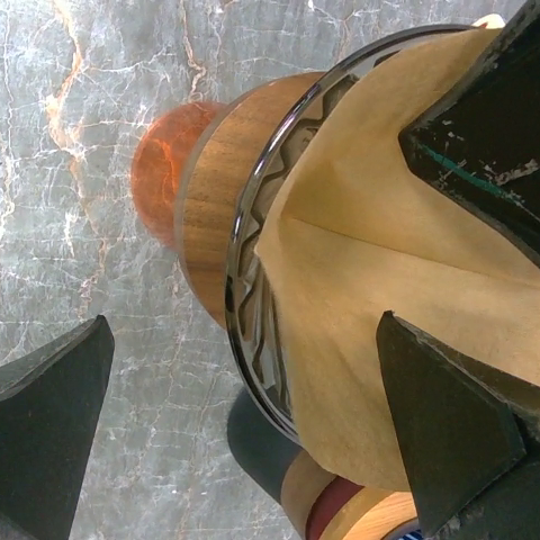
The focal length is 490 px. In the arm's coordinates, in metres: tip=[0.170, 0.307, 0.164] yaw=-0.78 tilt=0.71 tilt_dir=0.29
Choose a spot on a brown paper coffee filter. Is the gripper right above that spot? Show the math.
Brown paper coffee filter: at (371, 248)
Going straight down, the gripper lands at: (226, 310)
Gap right in the image: about 0.039 m
Gap up in the image: about 0.023 m
Image right, in the arm's axes = (cos(yaw), sin(yaw)) = (cos(-0.78), sin(-0.78)) = (0.711, -0.703)
Image up, in the arm's axes = (-sin(yaw), cos(yaw)) = (0.703, 0.711)
Move = gap right * image right + gap up * image up = 0.039 * (0.711, -0.703) + 0.023 * (0.703, 0.711) = (0.044, -0.011) m
New position = tip + move = (0.170, 0.307) + (0.044, -0.011) = (0.214, 0.296) m
Distance to move = sqrt(0.044^2 + (-0.011)^2) = 0.045 m
Lined up (within 0.02 m)? 0.045 >= 0.02, so no
